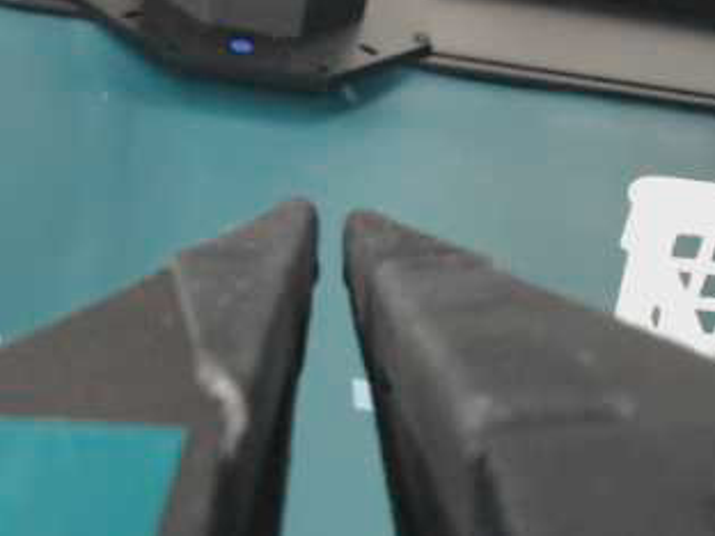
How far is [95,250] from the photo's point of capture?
64.0 centimetres

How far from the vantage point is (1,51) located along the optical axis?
762 millimetres

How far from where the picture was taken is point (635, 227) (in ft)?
1.69

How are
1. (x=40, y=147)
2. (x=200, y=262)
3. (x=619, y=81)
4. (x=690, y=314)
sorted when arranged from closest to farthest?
(x=200, y=262)
(x=690, y=314)
(x=40, y=147)
(x=619, y=81)

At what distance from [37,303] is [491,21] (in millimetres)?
401

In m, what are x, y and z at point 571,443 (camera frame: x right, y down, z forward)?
(0.012, 0.010, 0.088)

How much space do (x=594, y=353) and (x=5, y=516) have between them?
0.140 ft

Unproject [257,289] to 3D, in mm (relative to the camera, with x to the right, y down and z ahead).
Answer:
(-8, 2, 119)

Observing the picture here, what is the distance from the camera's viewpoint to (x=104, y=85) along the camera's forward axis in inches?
29.65

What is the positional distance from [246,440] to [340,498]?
1.472ft

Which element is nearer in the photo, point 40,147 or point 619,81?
point 40,147

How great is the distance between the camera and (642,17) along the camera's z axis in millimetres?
949

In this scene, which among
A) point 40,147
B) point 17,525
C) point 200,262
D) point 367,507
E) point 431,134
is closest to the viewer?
point 17,525

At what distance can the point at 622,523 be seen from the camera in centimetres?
8.0

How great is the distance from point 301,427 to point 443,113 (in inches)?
10.80

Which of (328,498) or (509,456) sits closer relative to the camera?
(509,456)

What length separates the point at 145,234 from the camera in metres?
0.66

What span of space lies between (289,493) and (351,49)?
316 millimetres

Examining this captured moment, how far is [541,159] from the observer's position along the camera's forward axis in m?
0.78

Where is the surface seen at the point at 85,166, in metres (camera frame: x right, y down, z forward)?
(-0.127, -0.048, 0.691)

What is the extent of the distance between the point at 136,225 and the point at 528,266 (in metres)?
0.18

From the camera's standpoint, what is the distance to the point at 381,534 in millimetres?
536

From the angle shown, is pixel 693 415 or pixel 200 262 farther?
pixel 200 262
